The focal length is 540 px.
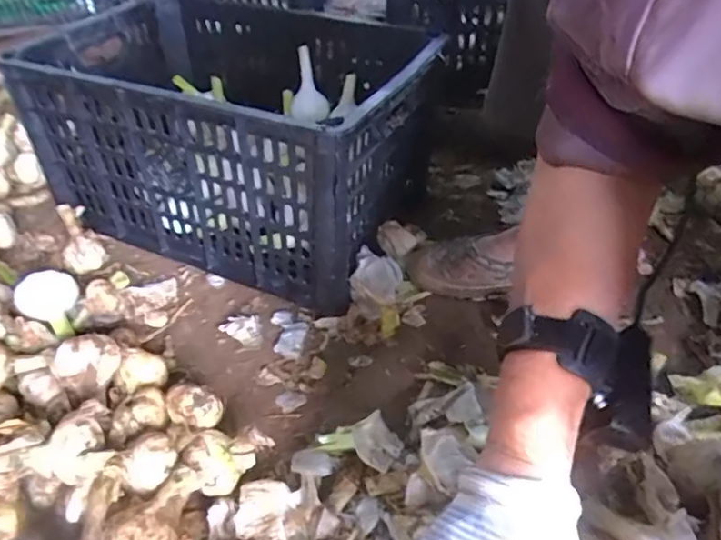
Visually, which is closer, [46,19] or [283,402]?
[283,402]

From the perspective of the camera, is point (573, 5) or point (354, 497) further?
point (354, 497)

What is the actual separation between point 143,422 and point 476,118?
0.646 meters

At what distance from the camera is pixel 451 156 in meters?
0.842

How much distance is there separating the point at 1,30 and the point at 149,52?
0.557 metres

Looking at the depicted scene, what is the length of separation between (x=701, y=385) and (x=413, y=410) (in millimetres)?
264

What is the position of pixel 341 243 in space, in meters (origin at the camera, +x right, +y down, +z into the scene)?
(-0.020, -0.027, 0.539)

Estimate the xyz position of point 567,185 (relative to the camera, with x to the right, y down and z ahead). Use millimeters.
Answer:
(119, -48, 320)

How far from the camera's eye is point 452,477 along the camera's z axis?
17.28 inches

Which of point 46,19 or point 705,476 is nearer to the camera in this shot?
point 705,476

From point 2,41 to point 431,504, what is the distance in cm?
130.8

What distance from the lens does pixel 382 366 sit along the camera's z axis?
0.551m

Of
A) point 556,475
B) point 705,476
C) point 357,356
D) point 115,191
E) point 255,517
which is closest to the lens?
point 556,475

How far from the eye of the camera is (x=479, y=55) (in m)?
0.812

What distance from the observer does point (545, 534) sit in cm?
25.7

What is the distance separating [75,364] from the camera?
0.453 meters

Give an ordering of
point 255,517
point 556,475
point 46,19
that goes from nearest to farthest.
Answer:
point 556,475, point 255,517, point 46,19

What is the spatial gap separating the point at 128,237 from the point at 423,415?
45.0 centimetres

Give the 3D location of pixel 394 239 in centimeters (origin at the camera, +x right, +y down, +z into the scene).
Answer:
(4.0, -3.7, 65.8)

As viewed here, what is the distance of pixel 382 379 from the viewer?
0.542 m

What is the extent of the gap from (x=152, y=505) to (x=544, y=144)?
1.200 feet

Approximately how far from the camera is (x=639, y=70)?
20.4 centimetres

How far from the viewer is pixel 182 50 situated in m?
0.841
